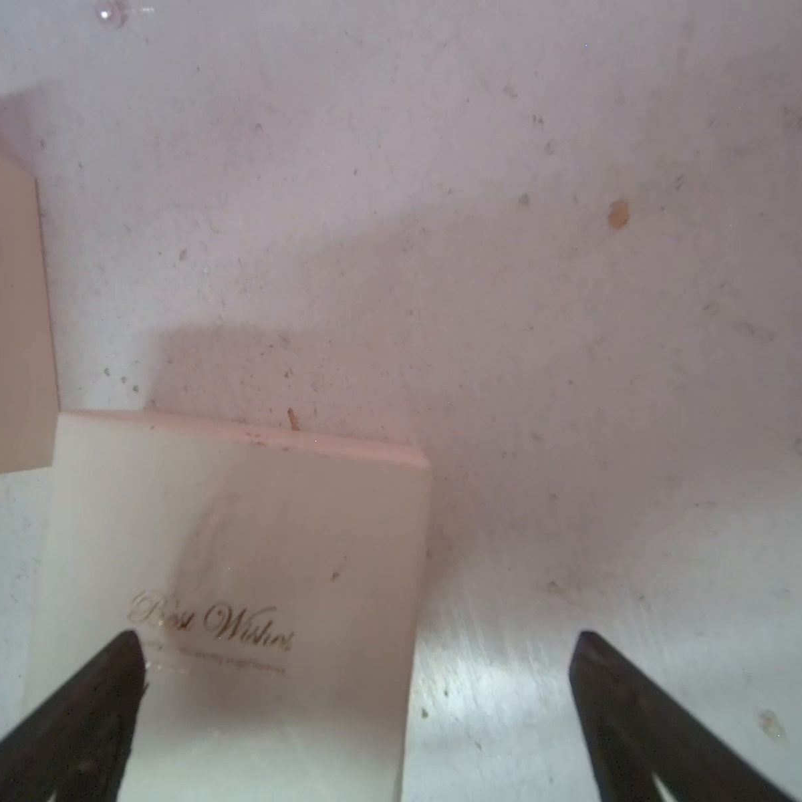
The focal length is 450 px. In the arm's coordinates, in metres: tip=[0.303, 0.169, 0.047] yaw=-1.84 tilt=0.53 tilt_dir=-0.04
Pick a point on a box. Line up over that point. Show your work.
Box: pixel (238, 556)
Where the gripper would land: (361, 650)
Offset right in the image ≈ -0.029 m
Offset up in the image ≈ 0.017 m
Image right, in the arm's axes = (cos(yaw), sin(yaw)) = (cos(-1.84), sin(-1.84)) = (-0.266, -0.964)
Image up, in the arm's axes = (-sin(yaw), cos(yaw)) = (0.964, -0.266)
Move = offset right · image right + offset up · image up = -0.029 · (-0.266, -0.964) + 0.017 · (0.964, -0.266) = (0.024, 0.023) m
New position = tip + move = (0.303, 0.169) + (0.024, 0.023) = (0.327, 0.192) m
Distance to move = √(0.024² + 0.023²) = 0.033 m
Lined up before moving (within 0.02 m)? 0.033 ≥ 0.02, so no
